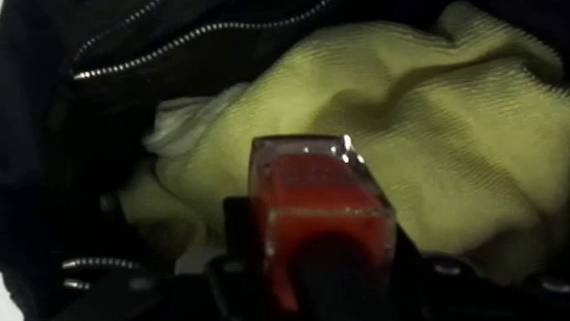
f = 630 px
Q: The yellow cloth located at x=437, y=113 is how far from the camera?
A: 0.262 m
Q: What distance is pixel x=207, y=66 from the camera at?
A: 0.257 m
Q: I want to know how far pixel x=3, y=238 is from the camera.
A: 0.190 m
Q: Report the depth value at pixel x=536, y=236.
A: 0.271 m
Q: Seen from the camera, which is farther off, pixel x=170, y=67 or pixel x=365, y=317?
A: pixel x=170, y=67
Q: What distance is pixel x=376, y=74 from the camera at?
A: 0.261 m
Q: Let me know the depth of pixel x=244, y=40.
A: 0.242 m
